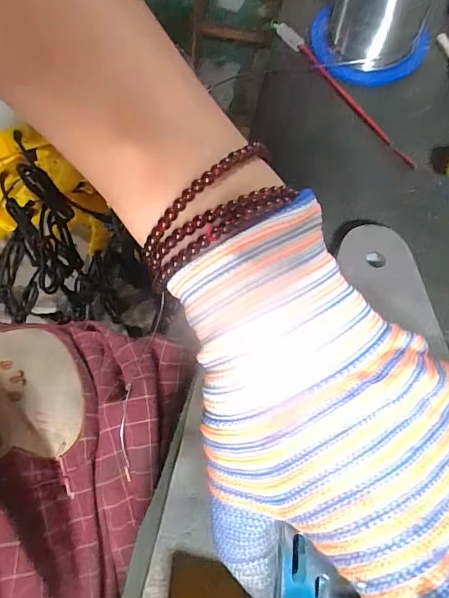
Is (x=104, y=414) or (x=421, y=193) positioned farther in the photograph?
(x=104, y=414)

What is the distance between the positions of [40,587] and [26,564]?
0.016m

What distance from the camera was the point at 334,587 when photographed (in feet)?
0.461

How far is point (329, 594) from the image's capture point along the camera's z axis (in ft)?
0.459

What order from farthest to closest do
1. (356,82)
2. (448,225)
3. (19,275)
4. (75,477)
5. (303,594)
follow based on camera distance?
(19,275) > (75,477) > (356,82) > (448,225) > (303,594)

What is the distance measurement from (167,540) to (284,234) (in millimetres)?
137

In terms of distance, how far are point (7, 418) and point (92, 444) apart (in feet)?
0.180

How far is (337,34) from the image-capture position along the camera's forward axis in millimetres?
242

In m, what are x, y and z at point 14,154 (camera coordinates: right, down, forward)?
(-0.400, -0.276, 0.789)

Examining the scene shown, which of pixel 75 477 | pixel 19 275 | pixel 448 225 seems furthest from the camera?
pixel 19 275

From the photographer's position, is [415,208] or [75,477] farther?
[75,477]

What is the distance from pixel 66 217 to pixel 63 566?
560 millimetres

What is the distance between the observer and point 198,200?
125 mm

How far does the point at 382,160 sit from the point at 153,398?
201mm

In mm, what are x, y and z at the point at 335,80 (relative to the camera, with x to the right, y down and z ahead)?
(63, -125, 236)

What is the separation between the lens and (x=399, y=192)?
21.7 cm

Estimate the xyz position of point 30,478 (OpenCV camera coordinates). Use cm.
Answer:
(-11.5, 10.6, 24.5)

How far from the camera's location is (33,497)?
0.794 feet

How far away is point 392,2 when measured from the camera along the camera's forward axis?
20.7cm

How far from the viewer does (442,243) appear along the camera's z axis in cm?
21.0

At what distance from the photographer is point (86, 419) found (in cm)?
28.2

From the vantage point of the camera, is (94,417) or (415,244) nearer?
(415,244)

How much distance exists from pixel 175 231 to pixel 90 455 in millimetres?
203
